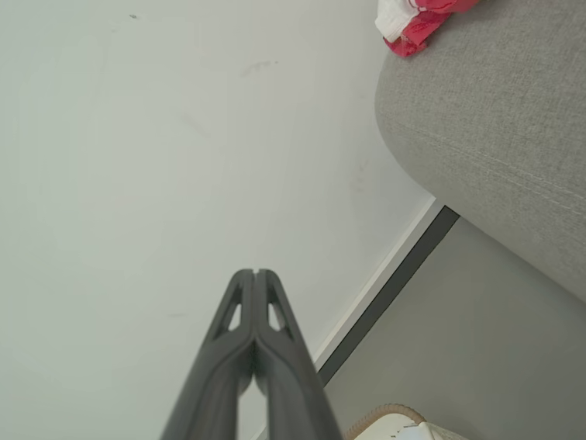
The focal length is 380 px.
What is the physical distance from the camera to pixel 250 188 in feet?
1.923

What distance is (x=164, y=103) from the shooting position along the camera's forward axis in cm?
51.4

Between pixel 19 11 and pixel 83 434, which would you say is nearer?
pixel 19 11

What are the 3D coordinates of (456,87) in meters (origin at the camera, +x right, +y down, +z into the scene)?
(0.118, -0.096, 0.293)

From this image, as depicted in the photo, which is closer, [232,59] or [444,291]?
[232,59]

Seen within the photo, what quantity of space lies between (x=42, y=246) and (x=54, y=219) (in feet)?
0.172

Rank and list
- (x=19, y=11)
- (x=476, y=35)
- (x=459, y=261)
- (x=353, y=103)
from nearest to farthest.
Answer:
(x=476, y=35), (x=19, y=11), (x=353, y=103), (x=459, y=261)

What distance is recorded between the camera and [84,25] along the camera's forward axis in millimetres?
461

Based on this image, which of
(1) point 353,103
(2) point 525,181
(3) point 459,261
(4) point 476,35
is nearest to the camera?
(2) point 525,181

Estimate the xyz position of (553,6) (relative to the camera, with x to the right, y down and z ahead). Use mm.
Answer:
(142, -117, 224)

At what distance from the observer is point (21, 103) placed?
1.551 feet

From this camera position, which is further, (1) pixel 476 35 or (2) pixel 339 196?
(2) pixel 339 196

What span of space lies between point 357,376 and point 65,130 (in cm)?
67.2

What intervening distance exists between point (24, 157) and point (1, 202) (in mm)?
82

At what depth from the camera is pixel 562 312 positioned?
492mm

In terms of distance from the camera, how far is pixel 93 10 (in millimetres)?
457

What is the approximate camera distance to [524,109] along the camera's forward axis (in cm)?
23.3

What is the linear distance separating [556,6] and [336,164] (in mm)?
389

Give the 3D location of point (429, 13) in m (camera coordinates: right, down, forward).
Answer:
(0.105, -0.159, 0.314)

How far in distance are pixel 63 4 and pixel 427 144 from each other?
0.450 meters

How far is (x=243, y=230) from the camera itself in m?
0.608

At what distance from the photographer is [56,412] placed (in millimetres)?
667

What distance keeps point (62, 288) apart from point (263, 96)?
1.441 feet
